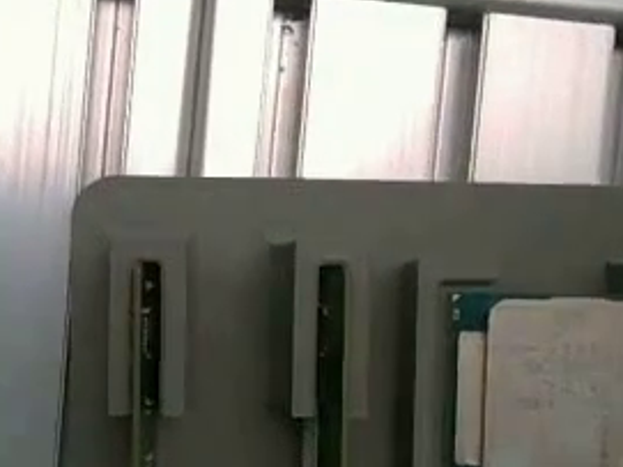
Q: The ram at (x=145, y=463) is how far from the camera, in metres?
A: 0.178 m.
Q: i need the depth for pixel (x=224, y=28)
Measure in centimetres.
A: 21.1 cm.
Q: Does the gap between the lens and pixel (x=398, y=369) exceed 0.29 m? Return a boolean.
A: False
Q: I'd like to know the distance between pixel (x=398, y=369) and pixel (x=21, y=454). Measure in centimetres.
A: 8.7 cm.
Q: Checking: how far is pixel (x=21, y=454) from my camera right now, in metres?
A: 0.194 m.
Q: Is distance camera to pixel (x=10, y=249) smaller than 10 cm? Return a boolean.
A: False
